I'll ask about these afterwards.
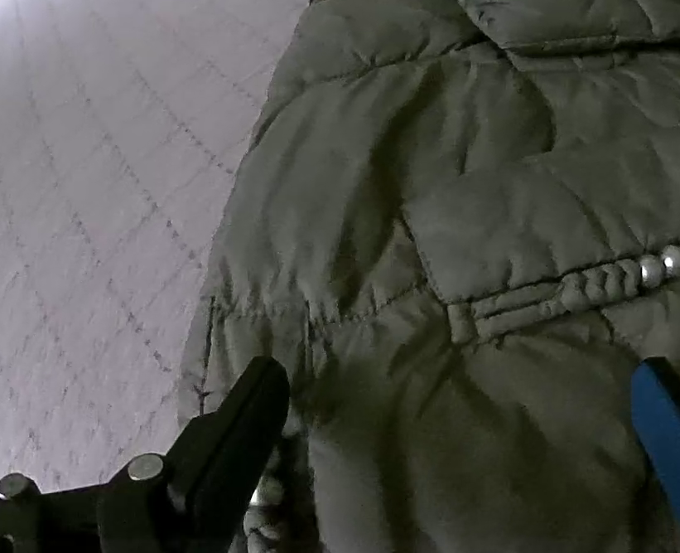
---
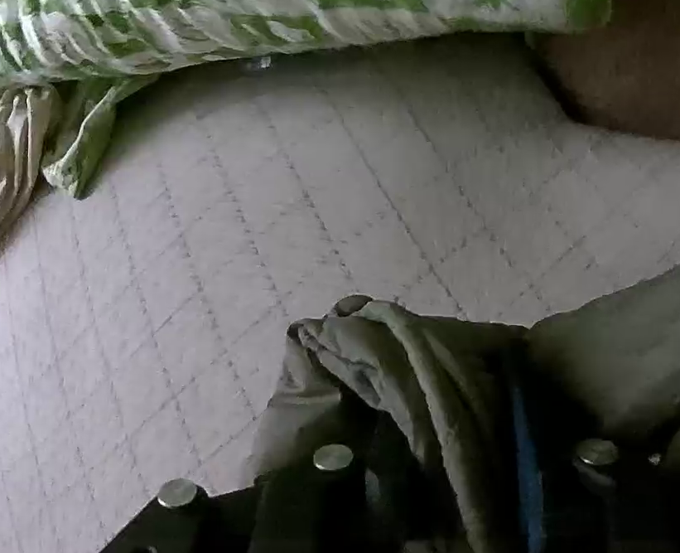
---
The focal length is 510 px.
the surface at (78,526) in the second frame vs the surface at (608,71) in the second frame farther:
the surface at (608,71) in the second frame
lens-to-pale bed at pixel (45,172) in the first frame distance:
8.9 in
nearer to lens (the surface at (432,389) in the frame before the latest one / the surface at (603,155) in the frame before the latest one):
the surface at (432,389) in the frame before the latest one
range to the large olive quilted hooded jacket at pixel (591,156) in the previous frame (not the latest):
5.7 in
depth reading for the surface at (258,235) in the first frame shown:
5.9 in
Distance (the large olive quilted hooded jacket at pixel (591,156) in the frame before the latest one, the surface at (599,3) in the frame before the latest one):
2.9 in
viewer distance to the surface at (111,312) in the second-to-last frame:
7.1 in
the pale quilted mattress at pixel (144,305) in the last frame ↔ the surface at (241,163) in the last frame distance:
3.5 in
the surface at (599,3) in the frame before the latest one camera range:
6.3 in
